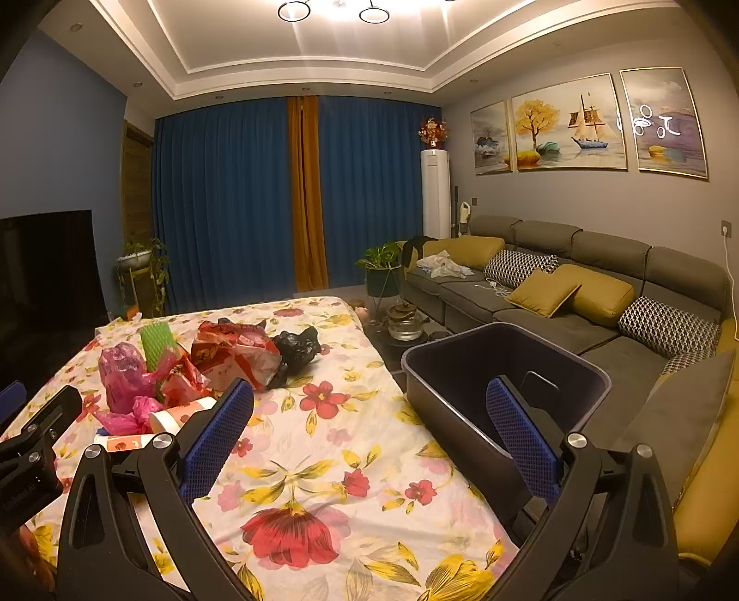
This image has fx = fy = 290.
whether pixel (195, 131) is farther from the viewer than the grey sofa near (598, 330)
yes

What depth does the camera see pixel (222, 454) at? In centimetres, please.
7.6 centimetres

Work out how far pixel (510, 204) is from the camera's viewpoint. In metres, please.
2.500 metres

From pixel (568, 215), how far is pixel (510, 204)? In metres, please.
0.737 metres

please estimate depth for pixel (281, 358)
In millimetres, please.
410 millimetres

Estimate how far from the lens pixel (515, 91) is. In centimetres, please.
193.7 centimetres

